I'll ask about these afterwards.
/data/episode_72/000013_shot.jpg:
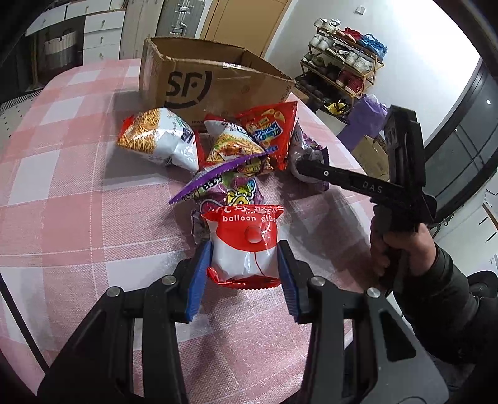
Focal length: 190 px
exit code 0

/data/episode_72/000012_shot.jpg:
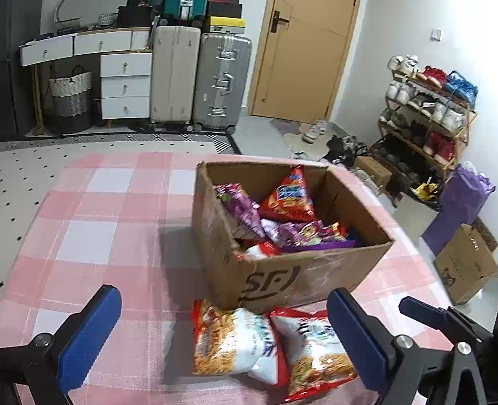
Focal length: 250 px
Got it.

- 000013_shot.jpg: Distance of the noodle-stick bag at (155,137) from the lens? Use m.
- About 0.157 m.
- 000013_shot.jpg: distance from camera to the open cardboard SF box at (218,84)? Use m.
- Roughly 0.199 m.
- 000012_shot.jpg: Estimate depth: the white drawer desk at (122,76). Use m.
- 1.429 m or so.
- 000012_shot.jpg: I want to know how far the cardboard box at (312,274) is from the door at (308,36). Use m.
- About 2.693 m apart.
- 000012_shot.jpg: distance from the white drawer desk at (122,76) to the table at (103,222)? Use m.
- It's about 1.595 m.
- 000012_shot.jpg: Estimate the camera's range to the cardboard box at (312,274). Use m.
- Looks like 0.235 m.
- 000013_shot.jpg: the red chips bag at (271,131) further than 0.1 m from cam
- yes
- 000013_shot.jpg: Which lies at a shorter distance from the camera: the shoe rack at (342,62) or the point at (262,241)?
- I'd say the point at (262,241).
